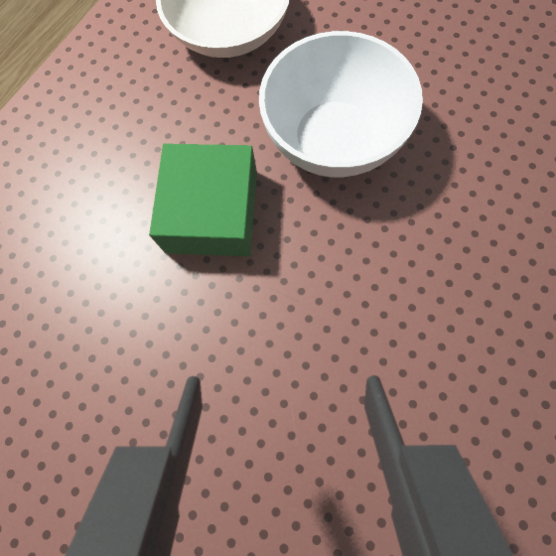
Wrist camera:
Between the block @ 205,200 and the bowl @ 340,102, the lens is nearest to the block.
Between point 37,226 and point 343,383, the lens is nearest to point 343,383.
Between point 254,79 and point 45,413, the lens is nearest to point 45,413.
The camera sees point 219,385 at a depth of two hundred forty millimetres.
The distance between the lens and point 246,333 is two hundred forty-seven millimetres.
